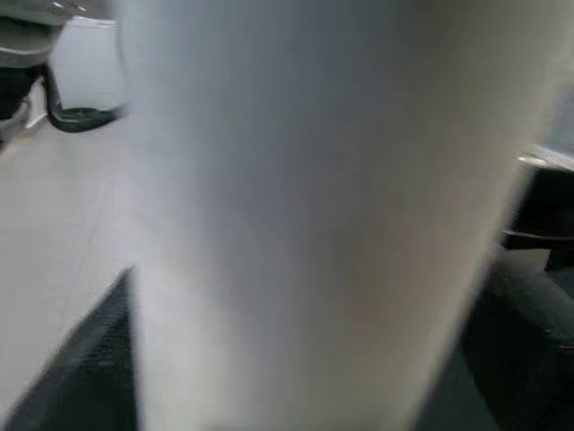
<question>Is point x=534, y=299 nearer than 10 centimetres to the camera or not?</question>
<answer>Yes.</answer>
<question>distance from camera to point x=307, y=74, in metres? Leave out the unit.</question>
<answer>0.040</answer>
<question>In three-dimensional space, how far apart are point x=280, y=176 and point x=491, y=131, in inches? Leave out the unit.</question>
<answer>1.0</answer>
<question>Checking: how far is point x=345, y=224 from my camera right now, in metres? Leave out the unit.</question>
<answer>0.044</answer>
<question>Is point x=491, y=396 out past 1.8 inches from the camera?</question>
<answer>Yes.</answer>
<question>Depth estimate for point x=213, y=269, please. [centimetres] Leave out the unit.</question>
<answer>5.1</answer>
